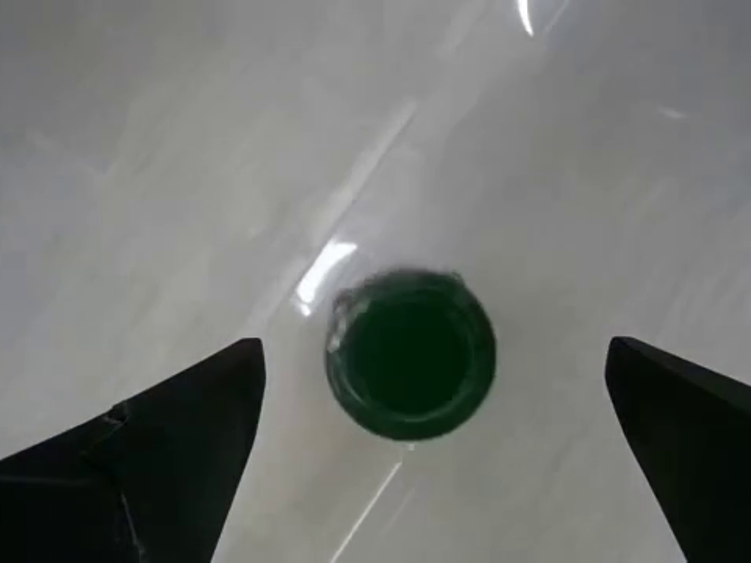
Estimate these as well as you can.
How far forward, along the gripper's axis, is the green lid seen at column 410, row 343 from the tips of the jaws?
1.8 cm
